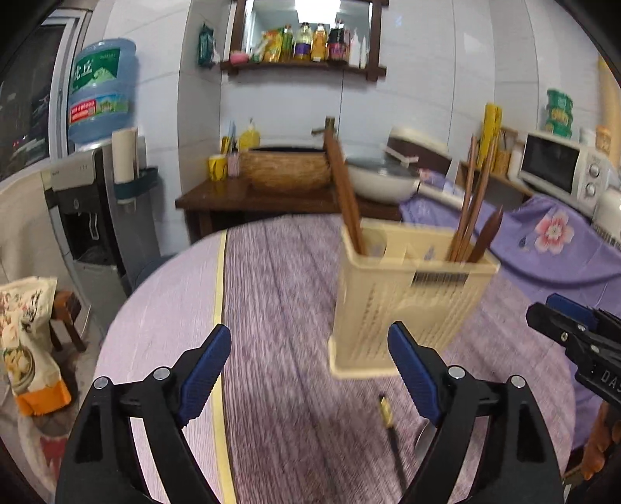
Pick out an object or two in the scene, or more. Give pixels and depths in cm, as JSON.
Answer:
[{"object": "table", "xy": [272, 271], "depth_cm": 40.5}, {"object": "thin dark utensil", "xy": [388, 410], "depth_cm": 20.1}]

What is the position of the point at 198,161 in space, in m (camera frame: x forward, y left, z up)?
(0.869, 0.473, 0.422)

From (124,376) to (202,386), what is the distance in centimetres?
23.9

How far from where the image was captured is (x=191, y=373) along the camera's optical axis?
0.071 m

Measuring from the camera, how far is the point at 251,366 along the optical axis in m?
0.245

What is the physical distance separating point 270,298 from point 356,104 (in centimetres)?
104.0

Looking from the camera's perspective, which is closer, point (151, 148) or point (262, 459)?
point (262, 459)

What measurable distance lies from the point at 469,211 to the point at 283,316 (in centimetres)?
26.2

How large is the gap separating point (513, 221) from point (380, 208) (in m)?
0.520

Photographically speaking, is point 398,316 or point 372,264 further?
point 398,316

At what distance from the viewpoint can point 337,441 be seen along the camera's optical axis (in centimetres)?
17.7

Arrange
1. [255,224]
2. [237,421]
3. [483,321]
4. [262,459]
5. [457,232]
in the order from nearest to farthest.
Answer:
[262,459], [237,421], [457,232], [483,321], [255,224]

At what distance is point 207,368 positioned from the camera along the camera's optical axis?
0.269 ft

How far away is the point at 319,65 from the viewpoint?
77.8cm

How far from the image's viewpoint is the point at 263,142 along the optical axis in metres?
1.053

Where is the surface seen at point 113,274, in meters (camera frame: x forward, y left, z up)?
(0.636, 0.700, -0.048)

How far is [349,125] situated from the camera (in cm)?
100.4

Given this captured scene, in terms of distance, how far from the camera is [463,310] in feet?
0.617
